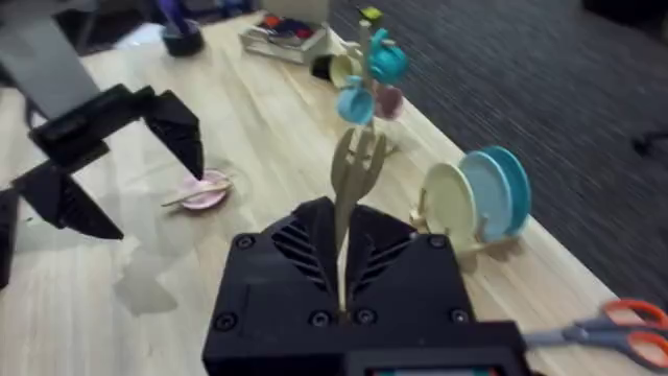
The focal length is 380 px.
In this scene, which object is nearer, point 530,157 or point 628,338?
point 628,338

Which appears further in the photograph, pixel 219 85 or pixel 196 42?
pixel 196 42

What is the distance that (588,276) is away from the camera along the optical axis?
47.9 centimetres

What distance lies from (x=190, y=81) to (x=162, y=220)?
38.0 cm

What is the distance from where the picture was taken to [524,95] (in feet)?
6.797

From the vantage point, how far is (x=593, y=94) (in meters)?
2.055

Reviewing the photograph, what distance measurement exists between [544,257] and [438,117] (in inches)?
61.62

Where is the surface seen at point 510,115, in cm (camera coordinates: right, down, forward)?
(88.6, -34.7, 196.5)

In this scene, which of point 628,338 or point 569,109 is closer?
point 628,338

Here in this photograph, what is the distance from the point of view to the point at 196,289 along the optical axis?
49.4 cm

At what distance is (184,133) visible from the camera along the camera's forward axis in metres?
0.422

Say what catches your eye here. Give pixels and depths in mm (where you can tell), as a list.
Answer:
- wooden spoon [184,196]: 586 mm
- wooden fork [355,171]
- pink plate [209,200]: 584 mm

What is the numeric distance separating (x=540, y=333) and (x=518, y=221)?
12.7 cm

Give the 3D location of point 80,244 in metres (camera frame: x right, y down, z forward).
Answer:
(-0.373, 0.090, 0.551)

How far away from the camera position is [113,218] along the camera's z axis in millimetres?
581

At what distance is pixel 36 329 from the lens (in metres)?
0.468

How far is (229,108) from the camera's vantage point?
2.479 ft

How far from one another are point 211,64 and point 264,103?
21.7 cm
